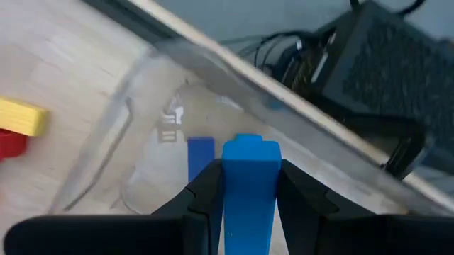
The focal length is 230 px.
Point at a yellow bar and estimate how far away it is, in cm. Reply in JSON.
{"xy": [24, 117], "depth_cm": 19.4}
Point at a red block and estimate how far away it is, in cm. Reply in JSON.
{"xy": [13, 140], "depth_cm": 19.4}
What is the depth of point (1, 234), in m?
0.218
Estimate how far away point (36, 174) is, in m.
0.215
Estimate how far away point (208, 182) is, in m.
0.079
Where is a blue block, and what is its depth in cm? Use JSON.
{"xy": [251, 154], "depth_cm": 9.2}
